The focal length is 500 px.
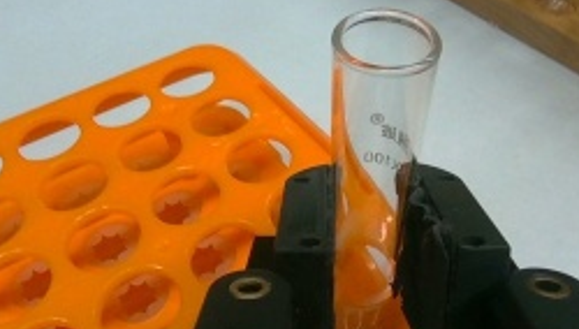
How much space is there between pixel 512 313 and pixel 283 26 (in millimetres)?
228

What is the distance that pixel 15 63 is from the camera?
265 millimetres

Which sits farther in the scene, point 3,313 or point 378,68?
point 3,313

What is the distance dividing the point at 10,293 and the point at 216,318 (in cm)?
7.8

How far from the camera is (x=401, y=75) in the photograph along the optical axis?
0.212 feet

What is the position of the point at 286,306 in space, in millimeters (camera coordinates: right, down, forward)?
(0, 19, 67)

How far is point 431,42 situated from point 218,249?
7.7 centimetres

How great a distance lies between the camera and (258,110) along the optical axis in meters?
0.155

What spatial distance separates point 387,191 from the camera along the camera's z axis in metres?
0.081

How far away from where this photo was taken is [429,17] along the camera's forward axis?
270 mm

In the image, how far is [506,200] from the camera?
0.185 m

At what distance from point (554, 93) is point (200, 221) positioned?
178 mm

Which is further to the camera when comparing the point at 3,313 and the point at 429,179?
the point at 3,313

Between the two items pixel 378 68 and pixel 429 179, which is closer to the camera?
pixel 378 68

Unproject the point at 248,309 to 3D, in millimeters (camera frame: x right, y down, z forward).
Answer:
(-5, 19, 67)

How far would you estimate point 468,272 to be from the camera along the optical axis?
0.237 feet

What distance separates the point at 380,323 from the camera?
3.73 inches

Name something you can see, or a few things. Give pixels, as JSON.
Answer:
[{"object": "open glass test tube", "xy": [380, 135]}]
